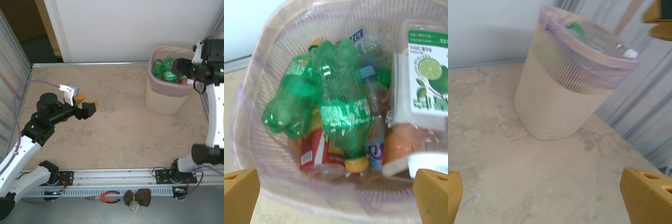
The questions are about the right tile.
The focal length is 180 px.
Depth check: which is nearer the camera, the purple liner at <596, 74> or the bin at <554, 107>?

The purple liner.

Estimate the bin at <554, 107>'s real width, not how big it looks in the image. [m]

~0.246 metres.

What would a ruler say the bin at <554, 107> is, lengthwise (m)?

~0.370 metres.

